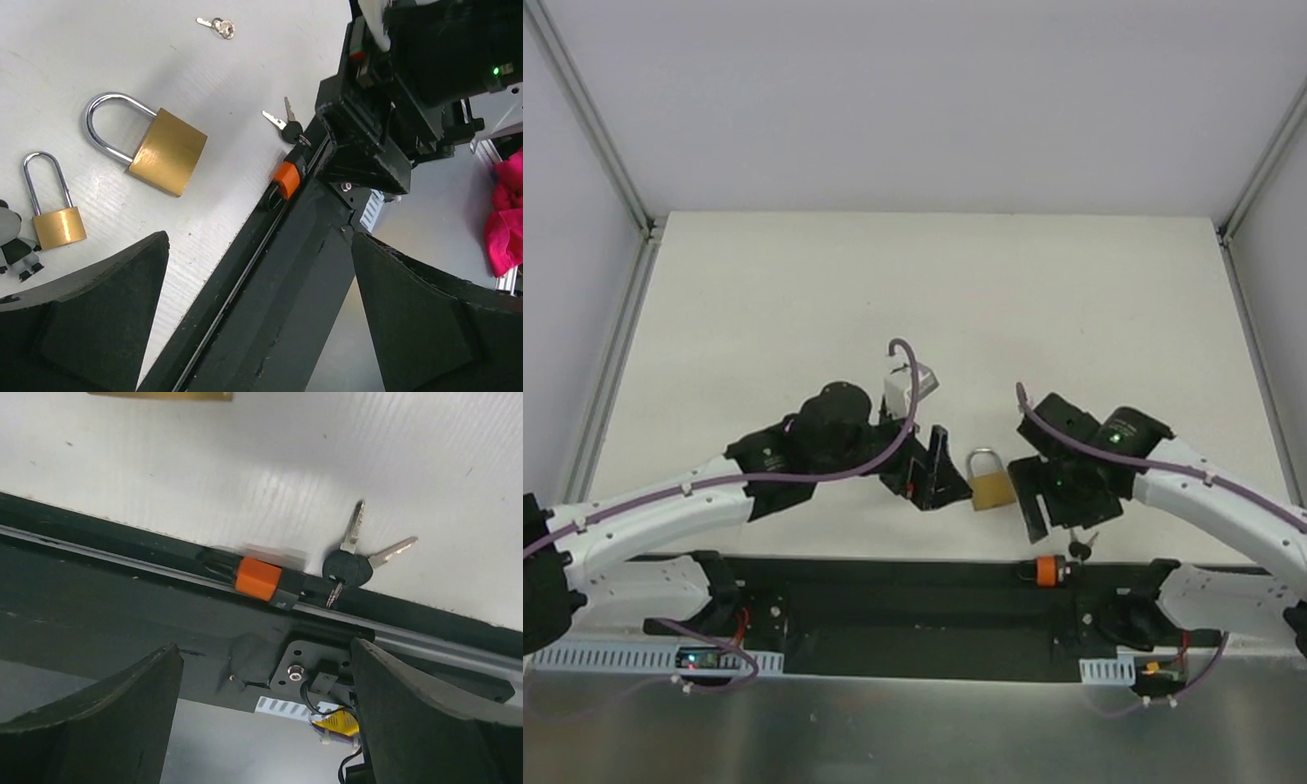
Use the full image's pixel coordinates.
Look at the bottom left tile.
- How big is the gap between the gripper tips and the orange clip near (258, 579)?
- 73 millimeters
